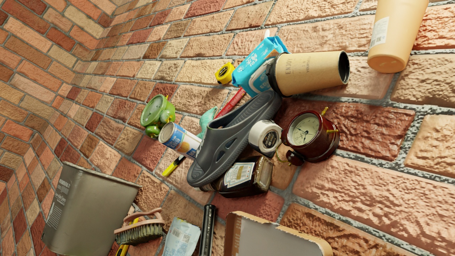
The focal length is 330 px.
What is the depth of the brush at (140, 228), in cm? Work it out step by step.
Edge pixels: (114, 233), (164, 222)
Physical size across the view ~ 12.5 cm
Apparent size = sqrt((164 - 114)**2 + (233 - 222)**2) = 51 px
Depth = focal length * physical size / apparent size = 330 * 12.5 / 51 = 80.9 cm
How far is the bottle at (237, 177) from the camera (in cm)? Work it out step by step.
Edge pixels: (195, 188), (272, 173)
Physical size across the view ~ 16.2 cm
Apparent size = sqrt((272 - 195)**2 + (188 - 173)**2) = 78 px
Depth = focal length * physical size / apparent size = 330 * 16.2 / 78 = 68.5 cm
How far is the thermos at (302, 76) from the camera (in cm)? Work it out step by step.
Edge pixels: (268, 79), (349, 61)
Physical size across the view ~ 16.1 cm
Apparent size = sqrt((349 - 268)**2 + (79 - 61)**2) = 83 px
Depth = focal length * physical size / apparent size = 330 * 16.1 / 83 = 64.0 cm
